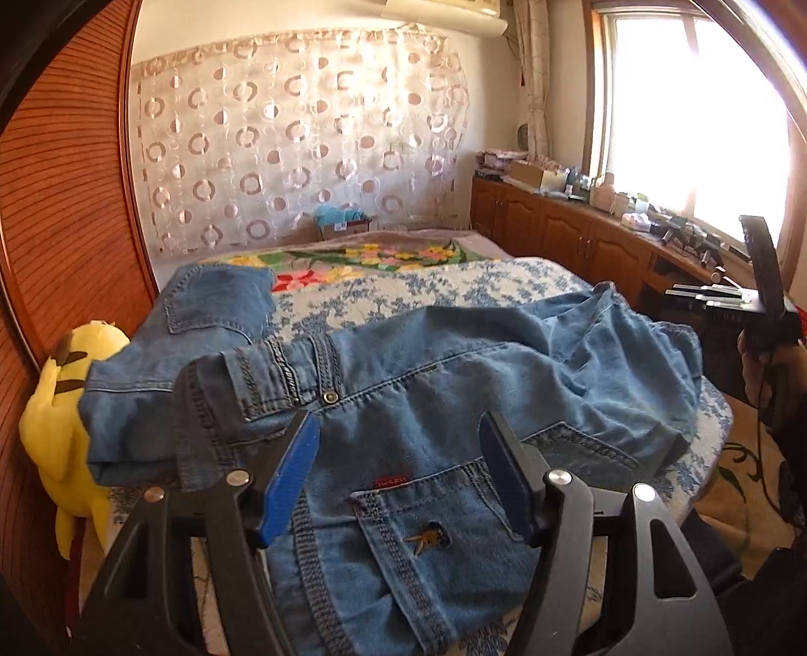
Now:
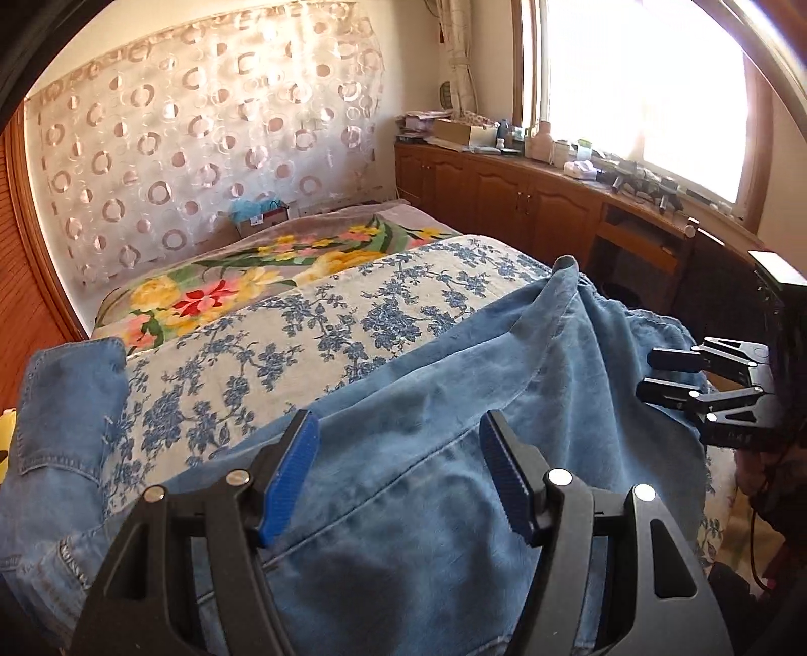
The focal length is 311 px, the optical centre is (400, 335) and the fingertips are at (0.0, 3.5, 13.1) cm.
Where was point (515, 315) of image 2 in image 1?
[564, 307]
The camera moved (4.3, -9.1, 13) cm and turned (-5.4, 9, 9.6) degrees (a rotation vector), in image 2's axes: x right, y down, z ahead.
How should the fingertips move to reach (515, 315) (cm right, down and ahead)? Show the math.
Same point in image 1: (564, 307)
Lens distortion: too large to triangulate
Depth by eye ≈ 27.3 cm
Right of the camera ≈ 10.6 cm
Down from the camera ≈ -1.9 cm
Offset = (right, down, depth) - fingertips = (10.6, -1.9, 27.3) - (0.0, 3.5, 13.1) = (10.6, -5.4, 14.2) cm
Between the fingers? no
